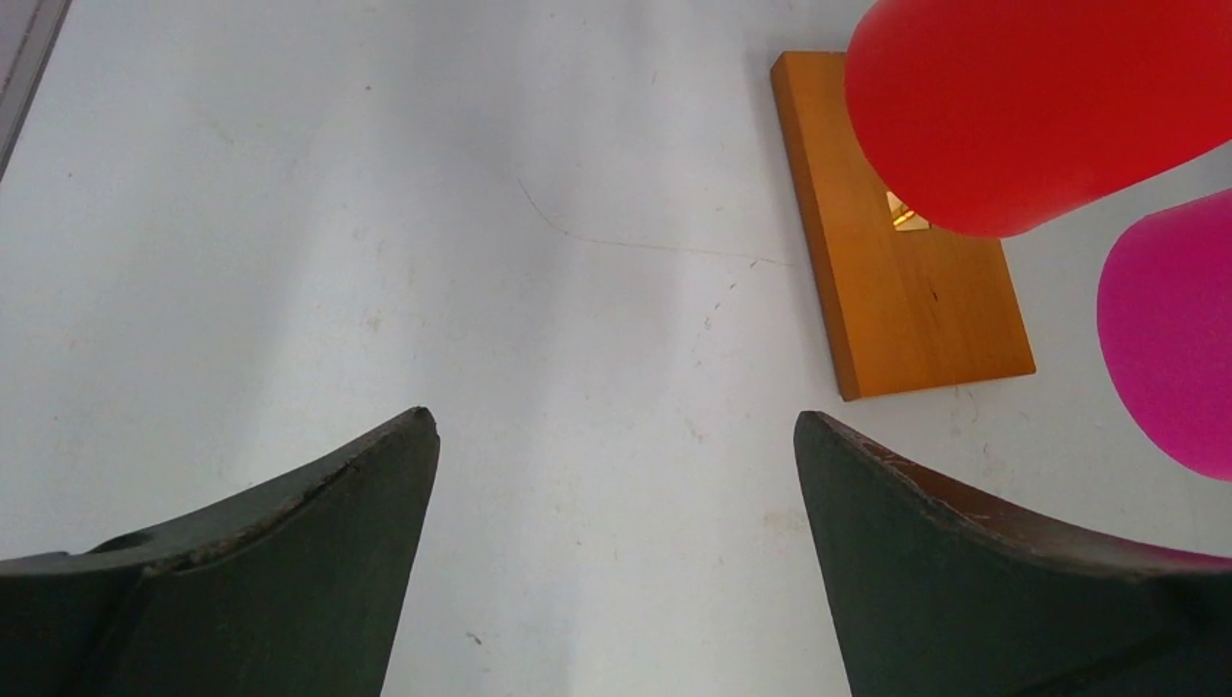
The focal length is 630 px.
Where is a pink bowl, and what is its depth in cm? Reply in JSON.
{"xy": [1170, 334], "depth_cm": 16.5}
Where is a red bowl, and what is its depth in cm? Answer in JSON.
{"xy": [1032, 102], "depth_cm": 13.4}
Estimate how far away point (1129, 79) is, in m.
0.120
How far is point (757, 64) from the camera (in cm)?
38.8
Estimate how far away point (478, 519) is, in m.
0.296
